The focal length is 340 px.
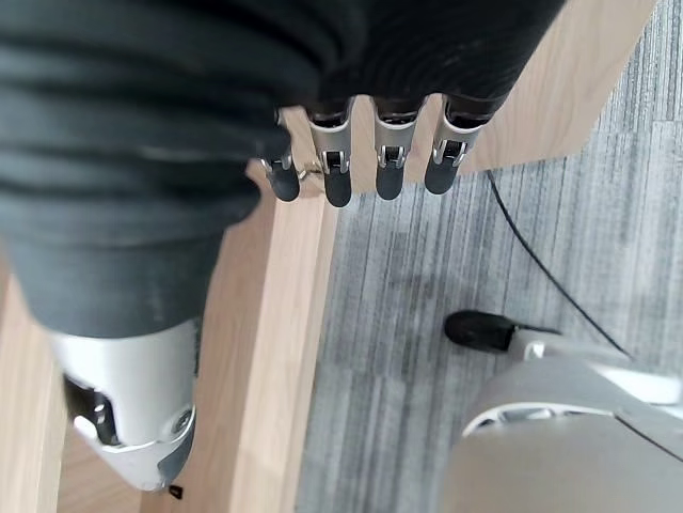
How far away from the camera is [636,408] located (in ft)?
0.47

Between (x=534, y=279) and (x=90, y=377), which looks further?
(x=534, y=279)

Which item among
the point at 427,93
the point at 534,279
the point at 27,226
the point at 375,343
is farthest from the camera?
the point at 375,343

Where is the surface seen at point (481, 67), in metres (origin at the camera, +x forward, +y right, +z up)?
(0.072, 0.034, 0.044)

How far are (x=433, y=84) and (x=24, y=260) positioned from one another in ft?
0.27

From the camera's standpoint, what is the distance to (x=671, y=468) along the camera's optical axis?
0.325 feet

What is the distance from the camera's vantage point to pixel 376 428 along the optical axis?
2.099ft

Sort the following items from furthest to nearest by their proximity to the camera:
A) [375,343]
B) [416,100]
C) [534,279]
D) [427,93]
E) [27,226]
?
1. [375,343]
2. [534,279]
3. [416,100]
4. [427,93]
5. [27,226]

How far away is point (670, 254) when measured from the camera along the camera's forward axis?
1.642 ft

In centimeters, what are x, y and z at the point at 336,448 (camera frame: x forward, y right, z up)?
(66.5, 2.7, -34.3)

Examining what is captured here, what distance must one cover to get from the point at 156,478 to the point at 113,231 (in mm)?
76

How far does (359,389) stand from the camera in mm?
660

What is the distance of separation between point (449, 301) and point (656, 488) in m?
0.54

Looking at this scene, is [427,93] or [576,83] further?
[576,83]

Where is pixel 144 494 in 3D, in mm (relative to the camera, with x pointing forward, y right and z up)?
(728, -381, -473)

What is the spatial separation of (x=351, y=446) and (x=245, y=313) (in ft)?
1.08

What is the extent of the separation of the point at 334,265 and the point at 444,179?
0.54m

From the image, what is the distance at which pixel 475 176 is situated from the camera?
61.3cm

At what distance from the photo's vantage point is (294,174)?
0.17 meters

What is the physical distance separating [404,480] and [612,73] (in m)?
0.66

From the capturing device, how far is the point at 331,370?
68.5cm

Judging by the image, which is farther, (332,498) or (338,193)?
(332,498)

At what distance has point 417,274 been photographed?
63.8 cm
